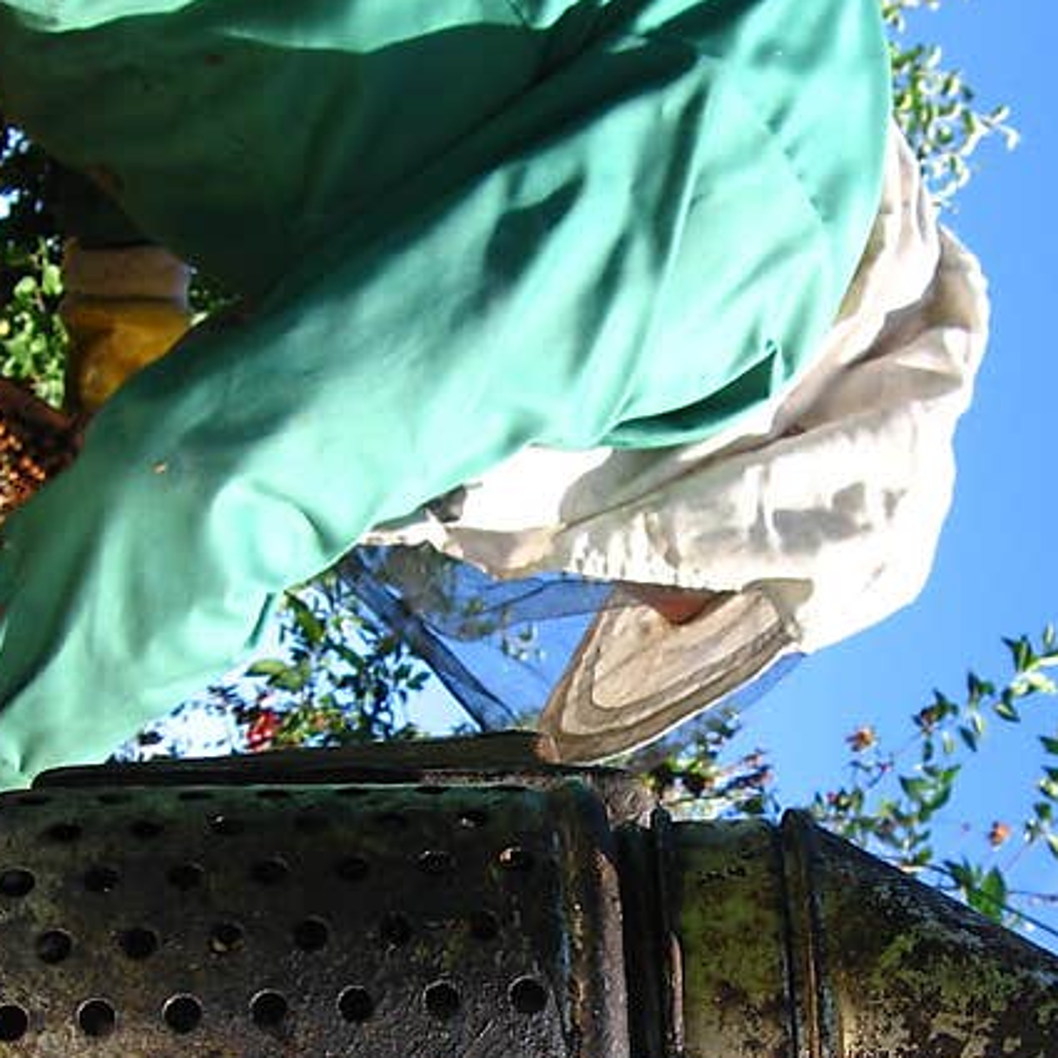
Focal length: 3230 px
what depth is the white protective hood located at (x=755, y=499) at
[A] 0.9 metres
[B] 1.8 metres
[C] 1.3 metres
B
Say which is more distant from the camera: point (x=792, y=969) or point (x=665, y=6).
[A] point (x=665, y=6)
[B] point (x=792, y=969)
A
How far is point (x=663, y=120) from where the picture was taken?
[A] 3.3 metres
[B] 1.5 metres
B
